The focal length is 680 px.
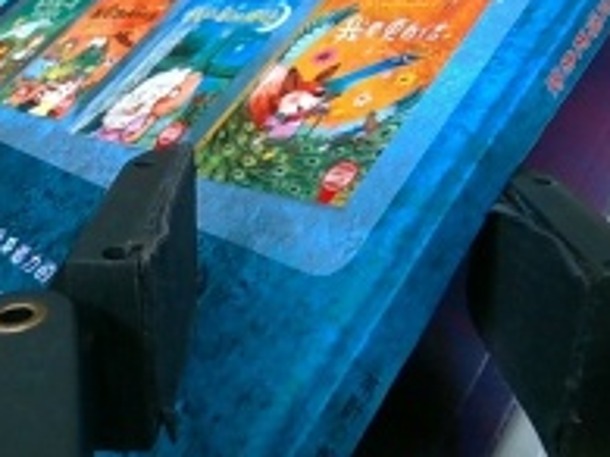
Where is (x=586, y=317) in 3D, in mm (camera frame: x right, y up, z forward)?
(29, -9, 72)

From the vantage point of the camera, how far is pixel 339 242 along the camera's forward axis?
0.289 ft

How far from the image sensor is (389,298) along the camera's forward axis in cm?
8.1

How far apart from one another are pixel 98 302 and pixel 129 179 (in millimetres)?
22

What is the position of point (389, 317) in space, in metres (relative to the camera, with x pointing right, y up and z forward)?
(0.010, -0.010, 0.081)

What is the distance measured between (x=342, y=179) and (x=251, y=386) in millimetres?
31

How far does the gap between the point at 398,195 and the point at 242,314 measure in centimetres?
2.5

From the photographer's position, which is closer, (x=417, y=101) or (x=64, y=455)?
(x=64, y=455)

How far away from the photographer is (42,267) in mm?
118

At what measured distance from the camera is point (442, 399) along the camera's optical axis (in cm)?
12.2

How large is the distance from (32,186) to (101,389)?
0.087m

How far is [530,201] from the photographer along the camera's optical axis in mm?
85

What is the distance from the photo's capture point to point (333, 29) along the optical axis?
128mm

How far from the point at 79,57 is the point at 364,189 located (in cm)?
12.2

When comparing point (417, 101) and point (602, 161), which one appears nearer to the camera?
point (417, 101)

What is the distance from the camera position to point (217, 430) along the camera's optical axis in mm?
79

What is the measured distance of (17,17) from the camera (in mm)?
224

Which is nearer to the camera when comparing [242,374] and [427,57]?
[242,374]

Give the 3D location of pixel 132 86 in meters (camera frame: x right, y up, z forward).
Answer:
(-0.041, 0.034, 0.160)

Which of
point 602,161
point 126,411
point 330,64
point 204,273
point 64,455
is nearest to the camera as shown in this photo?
point 64,455

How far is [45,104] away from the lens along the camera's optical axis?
0.569 feet

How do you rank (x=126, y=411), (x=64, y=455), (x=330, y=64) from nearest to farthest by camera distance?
(x=64, y=455)
(x=126, y=411)
(x=330, y=64)

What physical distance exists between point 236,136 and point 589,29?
58 mm
